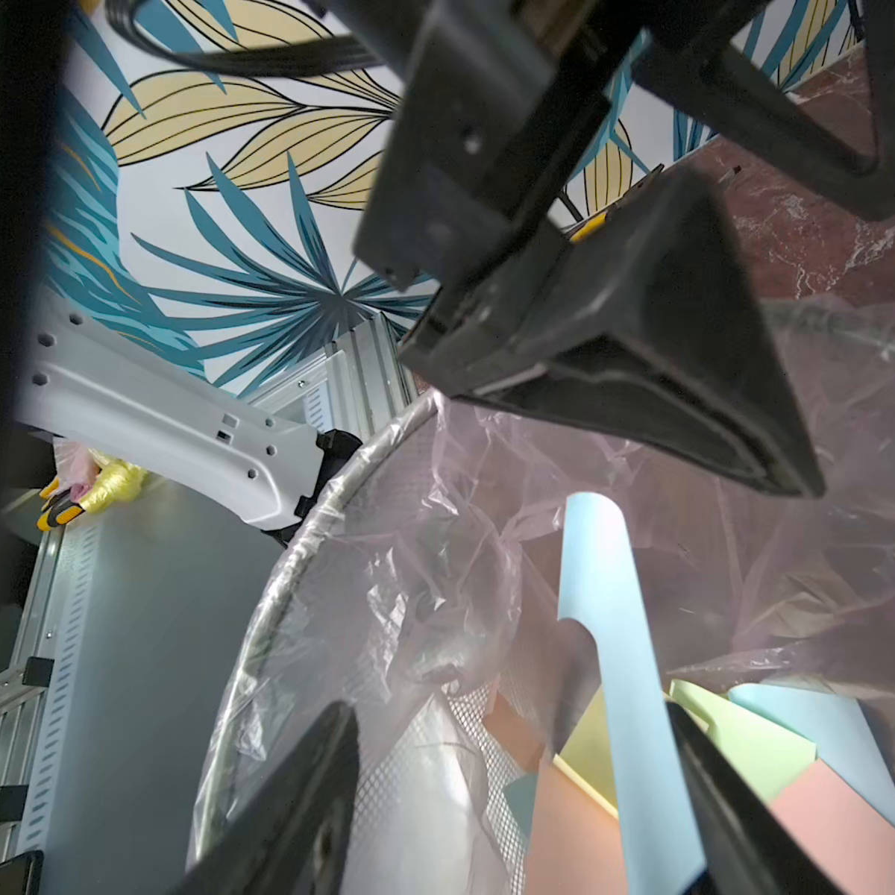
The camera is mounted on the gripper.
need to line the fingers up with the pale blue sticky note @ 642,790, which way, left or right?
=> right
